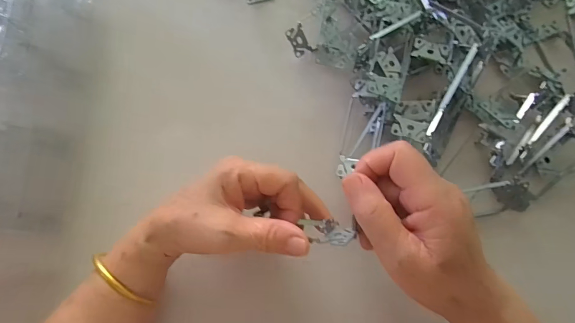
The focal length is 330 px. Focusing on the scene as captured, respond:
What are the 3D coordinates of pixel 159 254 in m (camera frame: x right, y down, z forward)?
(-0.103, 0.074, 0.261)

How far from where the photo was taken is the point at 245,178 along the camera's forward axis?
9.95 inches

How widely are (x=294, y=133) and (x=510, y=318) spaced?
249mm

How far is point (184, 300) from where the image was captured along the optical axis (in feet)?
1.079

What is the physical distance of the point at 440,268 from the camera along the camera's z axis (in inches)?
8.91

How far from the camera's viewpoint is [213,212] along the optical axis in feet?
0.805

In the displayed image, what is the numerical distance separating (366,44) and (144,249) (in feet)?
0.906

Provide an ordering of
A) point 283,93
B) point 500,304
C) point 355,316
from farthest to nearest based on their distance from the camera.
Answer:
point 283,93 → point 355,316 → point 500,304

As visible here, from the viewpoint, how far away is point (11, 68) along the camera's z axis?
9.90 inches

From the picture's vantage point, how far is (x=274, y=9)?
0.385 meters

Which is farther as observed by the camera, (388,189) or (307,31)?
(307,31)

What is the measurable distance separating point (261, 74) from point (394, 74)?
0.479 ft

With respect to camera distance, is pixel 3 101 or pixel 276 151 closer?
pixel 3 101

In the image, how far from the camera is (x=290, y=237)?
24.6 centimetres

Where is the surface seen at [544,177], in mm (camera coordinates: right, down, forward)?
(256, 15, 357)

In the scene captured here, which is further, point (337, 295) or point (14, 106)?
point (337, 295)

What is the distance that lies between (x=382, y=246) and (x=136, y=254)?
0.185m

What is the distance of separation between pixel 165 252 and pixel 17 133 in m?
0.166

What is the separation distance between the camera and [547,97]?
0.361m

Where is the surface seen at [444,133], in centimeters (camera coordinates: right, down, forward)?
(16.1, -3.0, 35.7)

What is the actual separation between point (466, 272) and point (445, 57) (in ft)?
0.705

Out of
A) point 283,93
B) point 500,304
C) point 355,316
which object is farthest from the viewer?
point 283,93

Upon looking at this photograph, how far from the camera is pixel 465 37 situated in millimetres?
359
